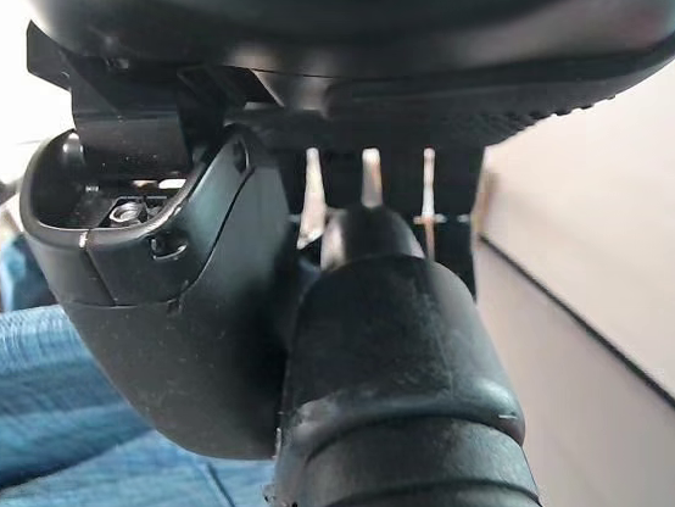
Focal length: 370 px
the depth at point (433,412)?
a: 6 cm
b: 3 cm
a: 6 cm
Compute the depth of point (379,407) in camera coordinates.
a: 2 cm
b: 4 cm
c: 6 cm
c: 6 cm
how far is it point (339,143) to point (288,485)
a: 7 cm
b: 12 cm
a: 7 cm
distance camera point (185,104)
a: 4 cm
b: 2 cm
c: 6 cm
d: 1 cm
c: 6 cm
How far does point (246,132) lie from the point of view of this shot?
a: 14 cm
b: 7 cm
b: 7 cm
